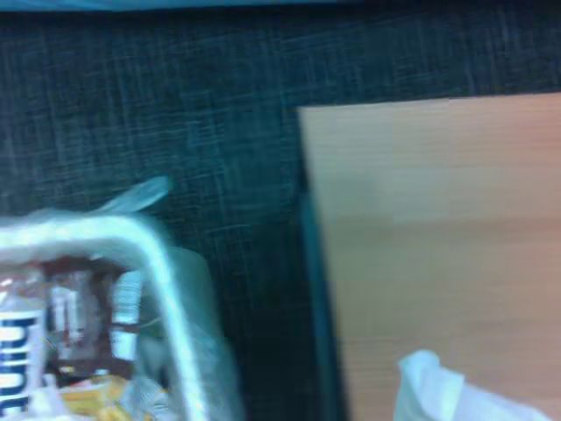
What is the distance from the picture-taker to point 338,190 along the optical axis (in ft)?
1.081

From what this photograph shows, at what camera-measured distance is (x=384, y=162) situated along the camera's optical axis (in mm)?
330

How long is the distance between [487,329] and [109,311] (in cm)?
25.7

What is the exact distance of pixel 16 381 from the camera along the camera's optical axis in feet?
1.177

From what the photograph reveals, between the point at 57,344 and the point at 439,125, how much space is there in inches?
11.82

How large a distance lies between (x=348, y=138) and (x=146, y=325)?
19.4cm

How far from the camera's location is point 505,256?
32.9 centimetres

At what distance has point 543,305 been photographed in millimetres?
329

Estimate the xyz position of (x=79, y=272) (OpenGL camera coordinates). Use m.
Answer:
(-0.149, -0.042, -0.379)

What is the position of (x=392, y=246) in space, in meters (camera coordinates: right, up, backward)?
(0.065, -0.020, -0.328)

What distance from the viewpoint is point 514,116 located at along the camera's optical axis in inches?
13.21

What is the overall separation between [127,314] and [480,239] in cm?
24.6

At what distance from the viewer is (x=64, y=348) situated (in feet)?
1.226

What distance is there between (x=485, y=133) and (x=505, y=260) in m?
0.081

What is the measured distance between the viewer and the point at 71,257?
38.2cm

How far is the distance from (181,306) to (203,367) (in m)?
0.044

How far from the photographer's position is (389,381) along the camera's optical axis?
0.325m

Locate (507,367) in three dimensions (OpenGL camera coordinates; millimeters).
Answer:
(135, -95, -326)
